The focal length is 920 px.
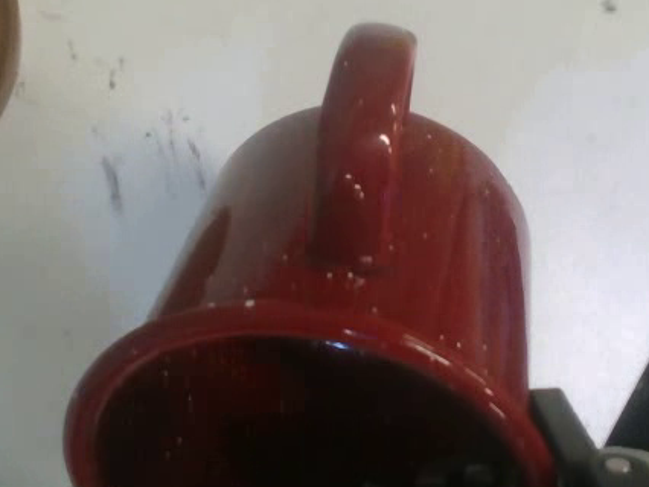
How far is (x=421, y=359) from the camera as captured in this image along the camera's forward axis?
0.139 m

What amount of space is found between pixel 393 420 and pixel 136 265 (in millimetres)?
184

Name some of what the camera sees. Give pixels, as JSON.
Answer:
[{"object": "red mug", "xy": [337, 366]}]

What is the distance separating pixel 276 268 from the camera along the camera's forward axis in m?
0.149

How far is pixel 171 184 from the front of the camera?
37.5 cm

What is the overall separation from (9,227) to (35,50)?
0.233ft

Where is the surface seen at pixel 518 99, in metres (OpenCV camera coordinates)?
(0.081, -0.060, 0.385)

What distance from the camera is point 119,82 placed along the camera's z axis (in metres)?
0.377

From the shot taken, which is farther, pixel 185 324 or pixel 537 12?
pixel 537 12

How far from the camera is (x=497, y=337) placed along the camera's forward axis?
0.158 metres

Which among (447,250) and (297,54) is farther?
(297,54)

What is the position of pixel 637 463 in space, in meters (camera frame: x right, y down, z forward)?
(0.048, 0.034, 0.139)

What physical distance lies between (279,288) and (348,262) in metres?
0.012

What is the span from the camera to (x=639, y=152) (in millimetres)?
386

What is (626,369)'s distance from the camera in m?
0.378

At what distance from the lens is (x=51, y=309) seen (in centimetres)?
36.8

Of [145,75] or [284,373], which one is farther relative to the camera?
[145,75]

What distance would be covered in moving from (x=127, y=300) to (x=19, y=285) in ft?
0.137
